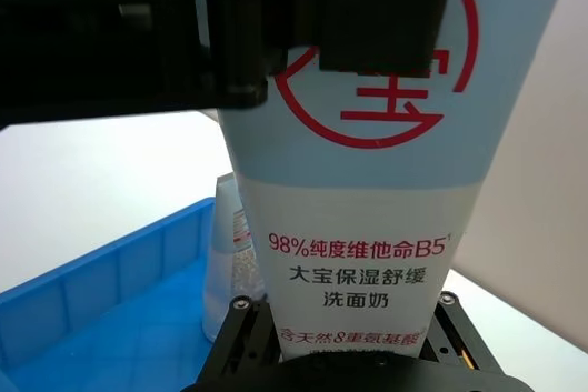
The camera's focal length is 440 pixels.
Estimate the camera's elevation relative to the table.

Roughly 0.336 metres.

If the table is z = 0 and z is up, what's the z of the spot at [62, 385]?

Roughly 0.000 metres.

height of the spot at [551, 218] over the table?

Roughly 0.117 metres.

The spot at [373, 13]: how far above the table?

Roughly 0.326 metres.

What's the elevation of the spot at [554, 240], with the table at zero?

Roughly 0.095 metres.

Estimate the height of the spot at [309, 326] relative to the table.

Roughly 0.254 metres.

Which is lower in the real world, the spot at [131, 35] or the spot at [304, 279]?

The spot at [304, 279].

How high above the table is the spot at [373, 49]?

Roughly 0.321 metres.

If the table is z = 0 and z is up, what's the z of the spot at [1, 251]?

Roughly 0.000 metres.

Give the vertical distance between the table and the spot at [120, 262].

Roughly 0.052 metres.

